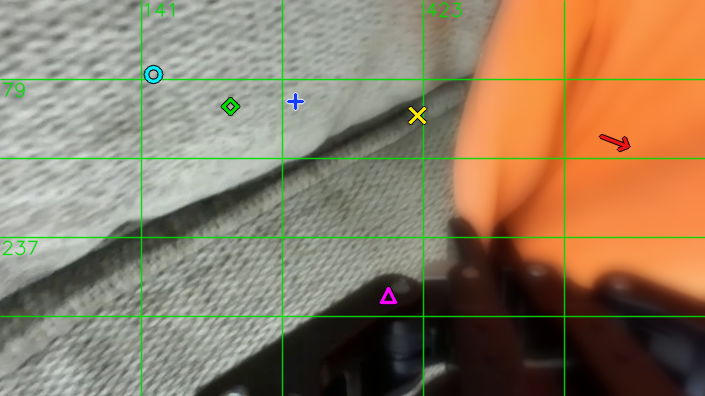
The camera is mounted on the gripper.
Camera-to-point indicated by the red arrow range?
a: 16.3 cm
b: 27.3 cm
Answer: a
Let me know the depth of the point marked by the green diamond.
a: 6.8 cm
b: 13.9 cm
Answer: b
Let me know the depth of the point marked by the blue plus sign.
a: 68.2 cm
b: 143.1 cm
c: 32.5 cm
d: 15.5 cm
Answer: d
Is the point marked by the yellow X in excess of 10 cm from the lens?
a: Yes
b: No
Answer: a
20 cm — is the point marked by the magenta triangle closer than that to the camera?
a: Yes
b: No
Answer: a
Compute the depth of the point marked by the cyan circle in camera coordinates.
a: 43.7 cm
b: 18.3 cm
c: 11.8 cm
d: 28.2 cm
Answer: c
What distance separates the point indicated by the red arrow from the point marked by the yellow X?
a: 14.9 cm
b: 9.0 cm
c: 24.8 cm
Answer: b
